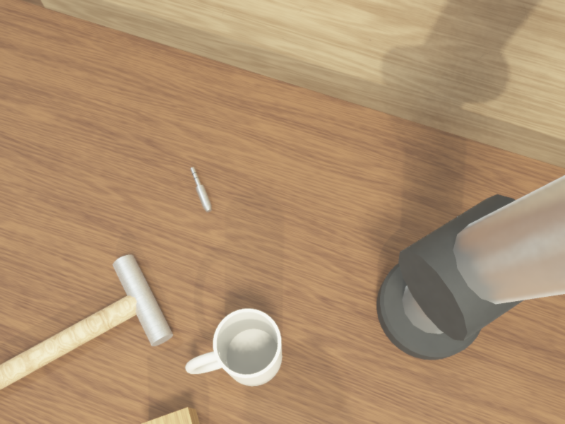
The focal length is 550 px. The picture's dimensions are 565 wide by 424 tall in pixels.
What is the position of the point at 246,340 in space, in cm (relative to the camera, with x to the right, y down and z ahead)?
(-4.2, 15.0, 64.8)

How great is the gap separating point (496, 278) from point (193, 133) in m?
0.479

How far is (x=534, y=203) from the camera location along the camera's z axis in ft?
1.102

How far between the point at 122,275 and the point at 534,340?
49.1 cm

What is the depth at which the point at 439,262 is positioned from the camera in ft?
1.468

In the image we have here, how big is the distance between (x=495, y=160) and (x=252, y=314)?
395 mm

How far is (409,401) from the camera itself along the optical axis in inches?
24.64

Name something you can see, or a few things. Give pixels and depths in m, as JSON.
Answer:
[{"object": "hammer", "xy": [97, 324], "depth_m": 0.635}, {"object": "plug", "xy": [201, 191], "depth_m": 0.709}, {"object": "mug", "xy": [244, 348], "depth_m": 0.644}]

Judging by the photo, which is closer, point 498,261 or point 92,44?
point 498,261

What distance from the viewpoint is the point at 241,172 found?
28.79 inches

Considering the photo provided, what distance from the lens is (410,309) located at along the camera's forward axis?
0.602 metres

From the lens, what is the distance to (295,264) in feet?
2.248

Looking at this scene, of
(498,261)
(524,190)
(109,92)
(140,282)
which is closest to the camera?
(498,261)

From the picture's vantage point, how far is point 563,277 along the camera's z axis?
12.73 inches

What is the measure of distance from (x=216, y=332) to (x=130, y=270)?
16.5 cm

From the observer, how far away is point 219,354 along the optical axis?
55.8 centimetres

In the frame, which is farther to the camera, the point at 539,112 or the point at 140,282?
the point at 539,112

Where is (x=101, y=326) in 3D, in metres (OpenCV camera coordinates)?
(-0.208, 0.132, 0.636)
